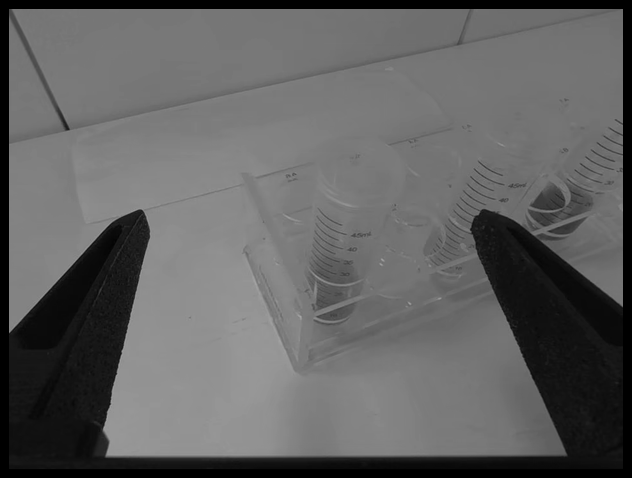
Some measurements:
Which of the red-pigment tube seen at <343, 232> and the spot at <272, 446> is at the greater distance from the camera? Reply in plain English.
That would be the spot at <272, 446>.
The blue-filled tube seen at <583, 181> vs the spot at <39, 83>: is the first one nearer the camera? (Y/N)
Y
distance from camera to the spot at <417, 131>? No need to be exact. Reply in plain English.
Its depth is about 35 centimetres.
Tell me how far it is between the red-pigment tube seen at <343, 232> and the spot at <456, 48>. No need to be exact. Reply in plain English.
~38 centimetres
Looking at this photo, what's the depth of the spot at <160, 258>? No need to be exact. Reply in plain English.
Close to 26 centimetres.
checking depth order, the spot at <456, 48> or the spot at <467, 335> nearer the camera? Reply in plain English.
I'd say the spot at <467, 335>.
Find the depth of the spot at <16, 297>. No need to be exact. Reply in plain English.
Close to 23 centimetres.
